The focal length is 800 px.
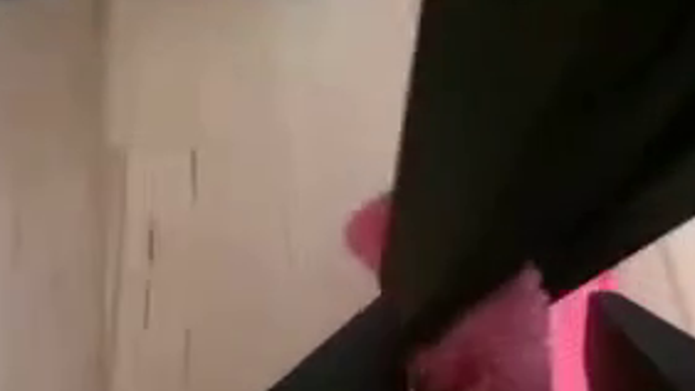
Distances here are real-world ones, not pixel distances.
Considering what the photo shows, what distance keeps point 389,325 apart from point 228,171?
12.0cm

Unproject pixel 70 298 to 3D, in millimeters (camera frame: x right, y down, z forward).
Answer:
(-59, 22, 179)

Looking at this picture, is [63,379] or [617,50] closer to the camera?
[617,50]

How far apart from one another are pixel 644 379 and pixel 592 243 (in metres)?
0.020

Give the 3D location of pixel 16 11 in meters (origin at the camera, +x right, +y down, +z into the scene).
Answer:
(-0.083, -0.047, 0.212)

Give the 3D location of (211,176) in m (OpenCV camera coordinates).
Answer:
(-0.033, -0.005, 0.205)

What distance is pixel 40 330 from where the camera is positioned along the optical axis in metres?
0.174

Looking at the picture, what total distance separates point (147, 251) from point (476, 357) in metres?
0.121

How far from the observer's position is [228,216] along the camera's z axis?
0.659 ft

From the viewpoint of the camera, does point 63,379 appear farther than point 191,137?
No

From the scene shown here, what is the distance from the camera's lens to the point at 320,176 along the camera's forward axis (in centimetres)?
21.5

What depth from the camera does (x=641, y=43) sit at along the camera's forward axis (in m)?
0.060

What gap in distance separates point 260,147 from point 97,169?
4.1 centimetres

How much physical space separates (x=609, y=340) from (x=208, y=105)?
0.462ft

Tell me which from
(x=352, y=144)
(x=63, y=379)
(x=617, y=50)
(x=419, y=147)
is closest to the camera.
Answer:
(x=617, y=50)

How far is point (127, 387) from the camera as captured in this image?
0.568 ft

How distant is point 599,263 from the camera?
0.083 metres

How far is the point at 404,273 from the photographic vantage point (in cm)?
9.2

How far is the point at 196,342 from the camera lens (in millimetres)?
183

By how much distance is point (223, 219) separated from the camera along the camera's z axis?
0.200m

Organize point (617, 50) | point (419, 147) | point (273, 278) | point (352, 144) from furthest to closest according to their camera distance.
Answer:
point (352, 144) → point (273, 278) → point (419, 147) → point (617, 50)

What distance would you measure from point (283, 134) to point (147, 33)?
46 mm
